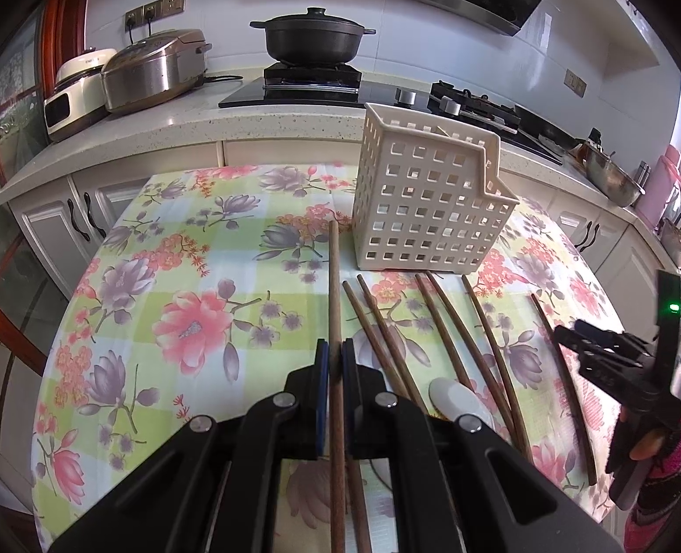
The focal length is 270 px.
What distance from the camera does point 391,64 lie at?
0.715 meters

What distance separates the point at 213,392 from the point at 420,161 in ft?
0.753

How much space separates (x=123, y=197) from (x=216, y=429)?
57.0 cm

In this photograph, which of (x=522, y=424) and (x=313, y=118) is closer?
(x=522, y=424)

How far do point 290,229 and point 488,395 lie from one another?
266 millimetres

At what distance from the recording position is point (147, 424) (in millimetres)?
142

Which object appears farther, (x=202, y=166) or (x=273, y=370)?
(x=202, y=166)

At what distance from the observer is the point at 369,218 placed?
0.220 metres

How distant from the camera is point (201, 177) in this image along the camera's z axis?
37.5 centimetres

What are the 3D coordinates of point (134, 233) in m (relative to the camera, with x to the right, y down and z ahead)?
(-0.269, -0.058, 0.277)

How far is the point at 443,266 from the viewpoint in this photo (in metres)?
0.271

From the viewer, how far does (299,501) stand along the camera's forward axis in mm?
129

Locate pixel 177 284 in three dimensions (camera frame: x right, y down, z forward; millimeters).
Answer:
(-161, 7, 233)

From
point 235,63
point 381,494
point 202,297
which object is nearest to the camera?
point 381,494

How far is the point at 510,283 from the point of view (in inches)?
11.34

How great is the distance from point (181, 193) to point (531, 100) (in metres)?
1.323

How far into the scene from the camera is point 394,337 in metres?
0.223

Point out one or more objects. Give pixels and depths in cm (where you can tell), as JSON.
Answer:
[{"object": "perforated basket", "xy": [428, 199], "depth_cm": 20.8}, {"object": "pot", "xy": [312, 35]}, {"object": "counter", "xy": [161, 125], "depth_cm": 31.8}, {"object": "spoon", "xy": [457, 398], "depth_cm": 17.3}, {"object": "table", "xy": [170, 274], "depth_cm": 24.0}]
